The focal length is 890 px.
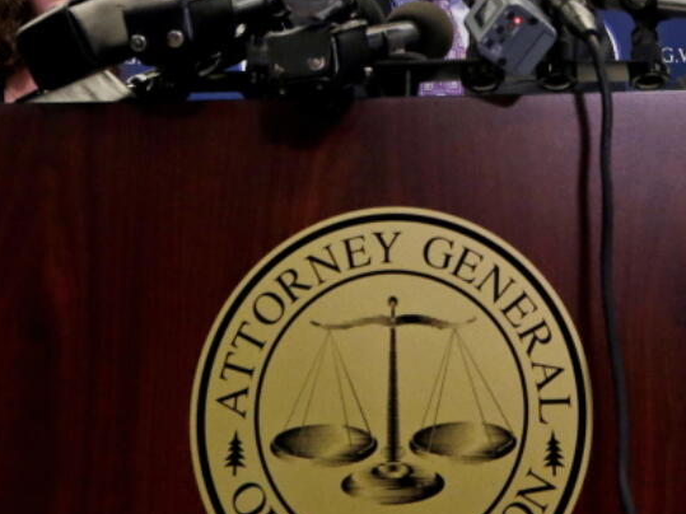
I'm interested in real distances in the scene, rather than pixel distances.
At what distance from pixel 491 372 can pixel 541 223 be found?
0.13 meters

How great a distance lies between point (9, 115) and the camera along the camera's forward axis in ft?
2.56

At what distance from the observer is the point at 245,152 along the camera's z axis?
0.75 meters

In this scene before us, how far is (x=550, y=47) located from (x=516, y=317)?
0.23 m

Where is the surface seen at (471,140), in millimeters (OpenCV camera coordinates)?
(109, -98, 735)

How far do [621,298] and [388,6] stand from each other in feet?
3.61

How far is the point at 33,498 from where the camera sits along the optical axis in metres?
0.72

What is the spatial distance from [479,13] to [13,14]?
1385mm

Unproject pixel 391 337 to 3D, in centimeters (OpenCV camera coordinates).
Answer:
(4, 6, 71)

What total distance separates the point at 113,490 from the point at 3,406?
4.6 inches

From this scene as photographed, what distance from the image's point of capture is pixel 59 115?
78 cm

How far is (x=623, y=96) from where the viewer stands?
2.39ft

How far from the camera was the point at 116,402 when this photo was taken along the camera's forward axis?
2.37 feet

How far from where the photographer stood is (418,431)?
27.4 inches

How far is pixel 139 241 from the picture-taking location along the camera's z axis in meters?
0.74

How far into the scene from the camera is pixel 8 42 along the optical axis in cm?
176

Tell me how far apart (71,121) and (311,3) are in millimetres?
237

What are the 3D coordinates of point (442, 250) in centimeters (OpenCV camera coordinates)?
(8, -1, 72)
